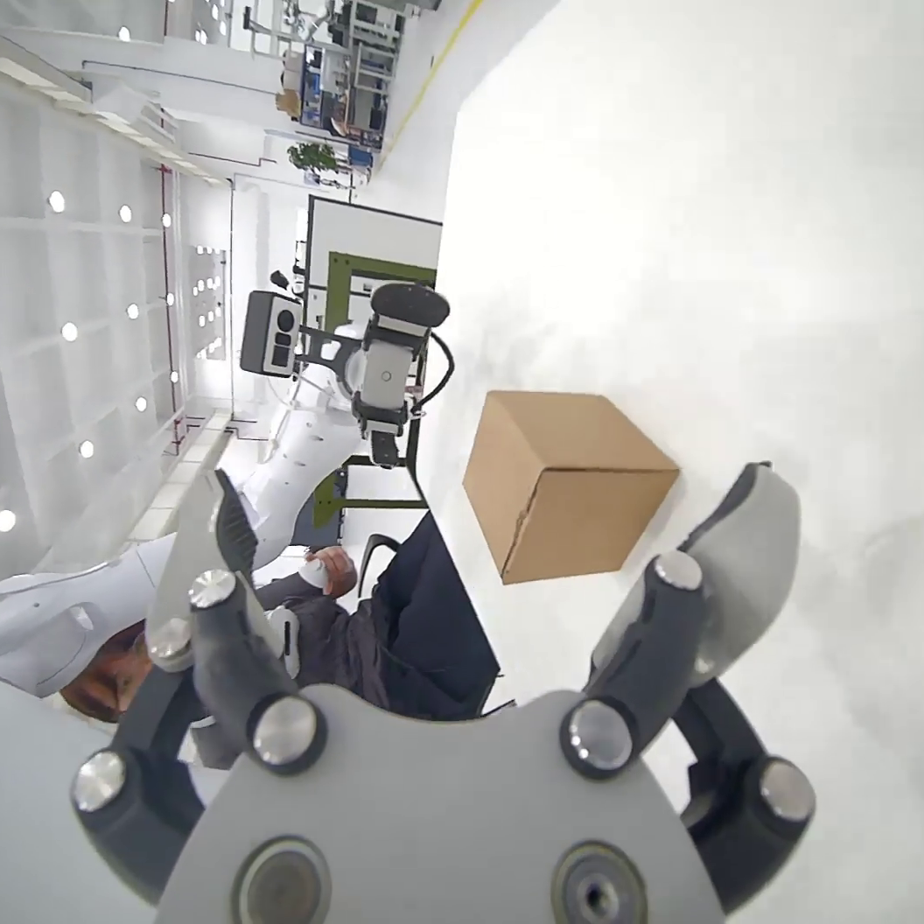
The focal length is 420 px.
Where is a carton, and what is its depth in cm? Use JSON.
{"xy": [566, 481], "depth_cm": 20.3}
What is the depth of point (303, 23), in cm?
401.7
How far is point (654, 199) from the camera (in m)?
0.229
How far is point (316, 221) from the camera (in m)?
1.511
